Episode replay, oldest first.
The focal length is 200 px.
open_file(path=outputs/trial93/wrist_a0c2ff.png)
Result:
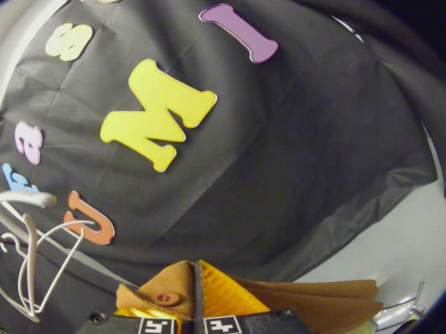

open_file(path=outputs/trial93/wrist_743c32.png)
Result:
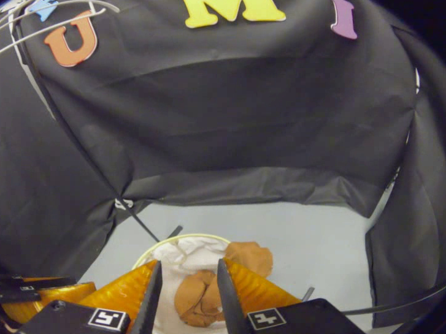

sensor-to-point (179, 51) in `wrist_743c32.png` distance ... 56.3 cm.
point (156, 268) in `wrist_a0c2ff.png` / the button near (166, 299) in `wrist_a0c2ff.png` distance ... 93.2 cm.
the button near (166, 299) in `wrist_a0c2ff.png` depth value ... 8.0 cm.
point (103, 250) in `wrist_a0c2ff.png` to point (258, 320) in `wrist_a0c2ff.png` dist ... 105.1 cm.
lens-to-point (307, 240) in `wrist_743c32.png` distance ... 89.0 cm.
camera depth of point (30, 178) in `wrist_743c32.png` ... 56.8 cm.
